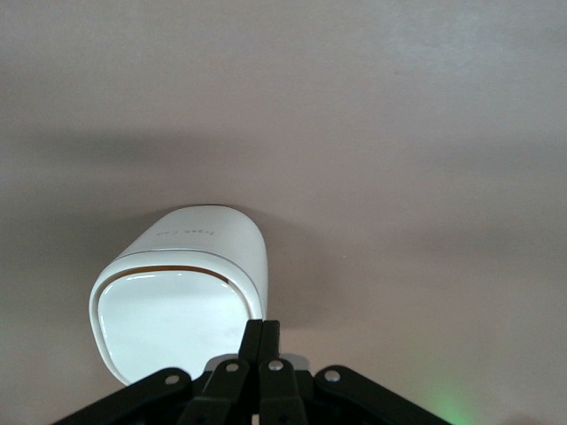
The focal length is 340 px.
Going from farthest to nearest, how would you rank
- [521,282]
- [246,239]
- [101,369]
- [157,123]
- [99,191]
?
[101,369], [521,282], [99,191], [157,123], [246,239]

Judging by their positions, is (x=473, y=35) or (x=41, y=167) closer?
(x=473, y=35)

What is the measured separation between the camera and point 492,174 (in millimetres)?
349

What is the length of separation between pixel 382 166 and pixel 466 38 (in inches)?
5.30

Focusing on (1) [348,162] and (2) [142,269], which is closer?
(2) [142,269]

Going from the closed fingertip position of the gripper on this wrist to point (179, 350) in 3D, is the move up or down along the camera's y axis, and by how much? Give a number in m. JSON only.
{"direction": "down", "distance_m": 0.051}

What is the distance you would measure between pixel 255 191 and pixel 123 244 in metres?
0.16

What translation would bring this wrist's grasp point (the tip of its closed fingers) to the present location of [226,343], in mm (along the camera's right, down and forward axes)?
(-36, 45, 101)

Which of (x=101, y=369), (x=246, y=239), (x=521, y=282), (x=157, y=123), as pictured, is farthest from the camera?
(x=101, y=369)

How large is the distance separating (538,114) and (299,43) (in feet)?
0.79

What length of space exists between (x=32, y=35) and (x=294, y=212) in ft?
0.96

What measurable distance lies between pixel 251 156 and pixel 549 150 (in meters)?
0.30

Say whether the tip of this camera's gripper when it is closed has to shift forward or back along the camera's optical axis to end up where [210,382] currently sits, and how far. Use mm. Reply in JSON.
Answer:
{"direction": "back", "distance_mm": 55}

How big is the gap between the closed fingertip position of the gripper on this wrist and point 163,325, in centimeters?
12.9

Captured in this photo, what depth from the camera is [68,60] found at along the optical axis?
12.29 inches

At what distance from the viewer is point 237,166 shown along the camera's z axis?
34.7 cm

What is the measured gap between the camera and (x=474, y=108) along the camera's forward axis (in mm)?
327

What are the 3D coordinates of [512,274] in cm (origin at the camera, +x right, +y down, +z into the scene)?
(25.9, 7.0, 39.0)

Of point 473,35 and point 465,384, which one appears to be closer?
point 473,35

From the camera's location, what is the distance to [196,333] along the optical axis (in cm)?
25.2

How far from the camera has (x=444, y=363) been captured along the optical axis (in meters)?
0.43

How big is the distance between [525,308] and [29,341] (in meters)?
0.62

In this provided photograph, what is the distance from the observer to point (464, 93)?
32.2cm

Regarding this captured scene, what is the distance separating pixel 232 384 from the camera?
10.0 cm

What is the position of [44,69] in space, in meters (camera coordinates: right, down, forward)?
(-0.226, -0.134, 0.315)

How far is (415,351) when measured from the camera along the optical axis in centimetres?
42.9

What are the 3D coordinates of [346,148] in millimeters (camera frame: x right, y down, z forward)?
(59, -65, 340)
